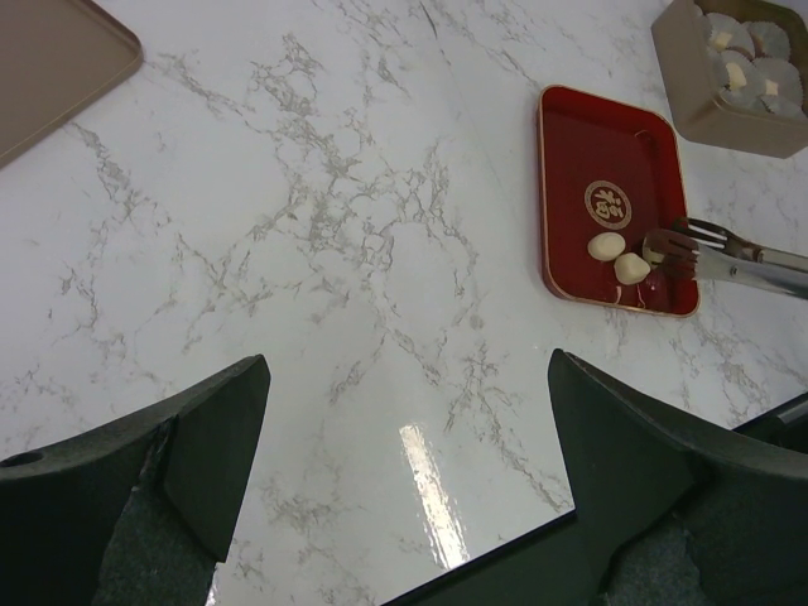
to line up with the gripper, the gold emblem @ (607, 201) should go in the frame to the left.
the on-screen vertical direction for getting the tray @ (66, 51) to the gold emblem @ (607, 201) is down
In the frame, the gold emblem @ (607, 201) relative to the tray @ (66, 51) is on the right.
